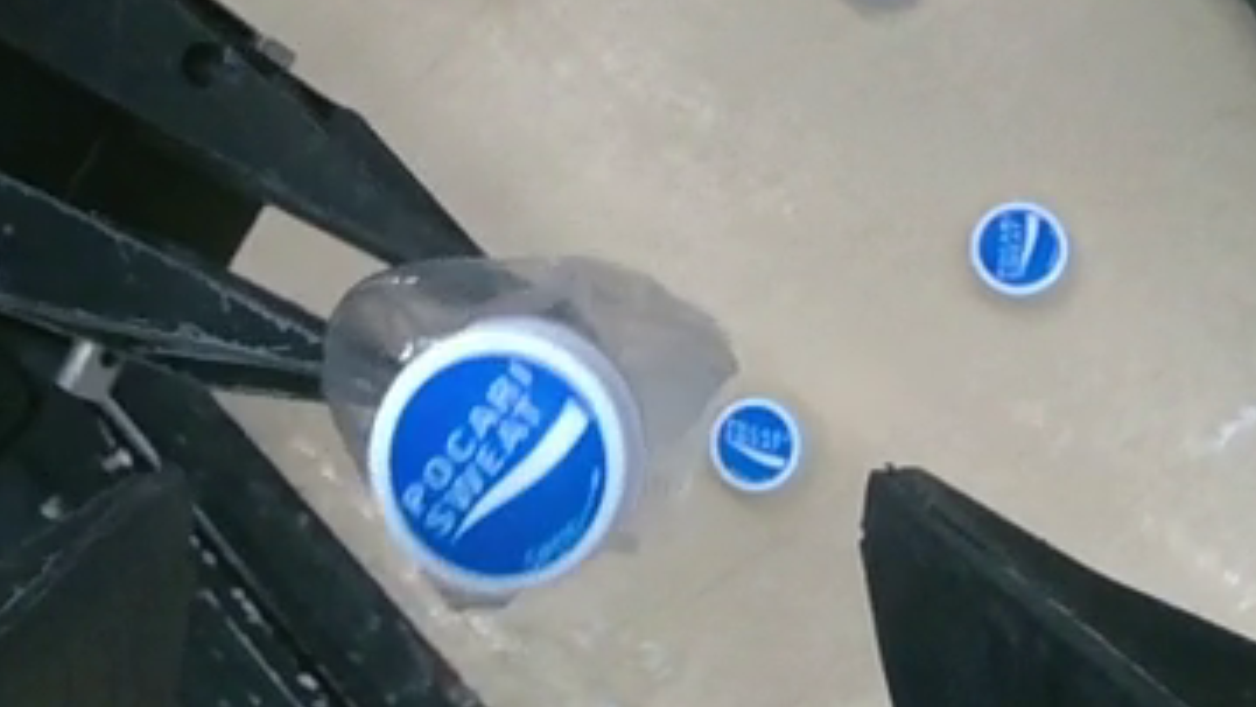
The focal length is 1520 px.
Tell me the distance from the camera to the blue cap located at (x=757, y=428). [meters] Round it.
Around 0.49 meters
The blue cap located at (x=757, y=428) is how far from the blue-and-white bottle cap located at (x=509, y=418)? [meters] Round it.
Around 0.33 meters
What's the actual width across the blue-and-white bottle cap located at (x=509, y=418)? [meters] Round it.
Around 0.03 meters
